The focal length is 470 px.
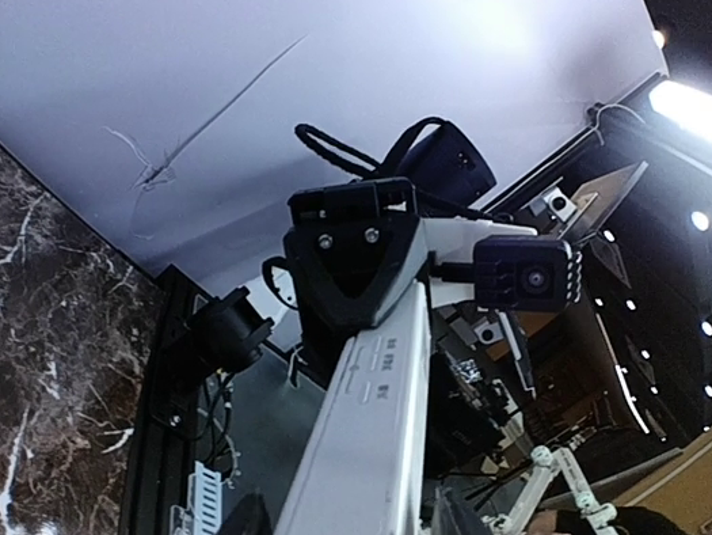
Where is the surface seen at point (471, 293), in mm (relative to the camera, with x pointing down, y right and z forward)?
(14, 61, 240)

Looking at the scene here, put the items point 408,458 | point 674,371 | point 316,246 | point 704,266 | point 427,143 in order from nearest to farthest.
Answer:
point 408,458, point 316,246, point 427,143, point 704,266, point 674,371

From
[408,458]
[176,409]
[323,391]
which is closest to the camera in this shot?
[408,458]

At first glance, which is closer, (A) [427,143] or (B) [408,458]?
(B) [408,458]

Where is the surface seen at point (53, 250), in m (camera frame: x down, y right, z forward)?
(-0.021, -0.375, 0.494)

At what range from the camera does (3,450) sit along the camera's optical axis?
0.960ft

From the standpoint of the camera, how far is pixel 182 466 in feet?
1.546

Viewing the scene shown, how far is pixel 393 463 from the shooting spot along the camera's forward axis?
0.301 ft

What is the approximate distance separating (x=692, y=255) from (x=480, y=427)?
2435 mm

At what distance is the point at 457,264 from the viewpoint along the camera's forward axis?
0.240 metres

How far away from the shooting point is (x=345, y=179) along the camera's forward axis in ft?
2.347

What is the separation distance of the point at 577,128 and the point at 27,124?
2.942ft

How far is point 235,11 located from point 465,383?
11.773 feet

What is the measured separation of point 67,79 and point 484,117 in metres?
0.637

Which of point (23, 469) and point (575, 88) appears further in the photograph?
point (575, 88)

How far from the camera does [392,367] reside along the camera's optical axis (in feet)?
0.428

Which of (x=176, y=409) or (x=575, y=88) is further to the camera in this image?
(x=575, y=88)

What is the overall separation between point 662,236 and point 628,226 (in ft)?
1.827

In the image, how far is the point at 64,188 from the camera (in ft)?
2.024

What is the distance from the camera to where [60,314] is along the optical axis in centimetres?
44.9

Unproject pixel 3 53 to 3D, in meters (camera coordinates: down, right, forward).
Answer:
(-0.309, -0.506, 0.486)

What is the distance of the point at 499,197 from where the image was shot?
2.548ft

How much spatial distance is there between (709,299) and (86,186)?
4.686m
